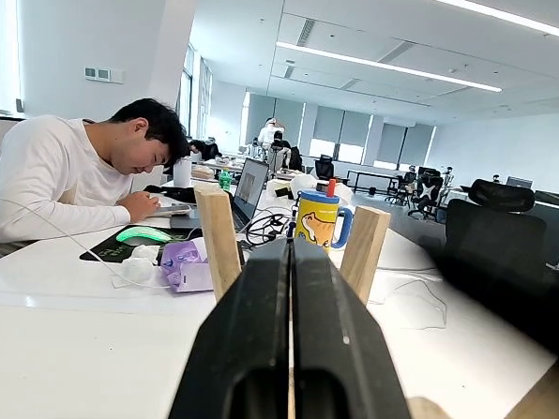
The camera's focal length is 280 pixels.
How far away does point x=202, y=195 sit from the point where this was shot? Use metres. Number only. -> 0.142
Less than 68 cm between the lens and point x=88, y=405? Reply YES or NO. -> YES
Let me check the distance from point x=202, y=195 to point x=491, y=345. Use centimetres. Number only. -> 59.5
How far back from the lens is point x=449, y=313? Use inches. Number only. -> 22.9
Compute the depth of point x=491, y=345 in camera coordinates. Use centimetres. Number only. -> 48.4
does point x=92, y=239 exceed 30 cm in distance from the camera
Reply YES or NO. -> YES
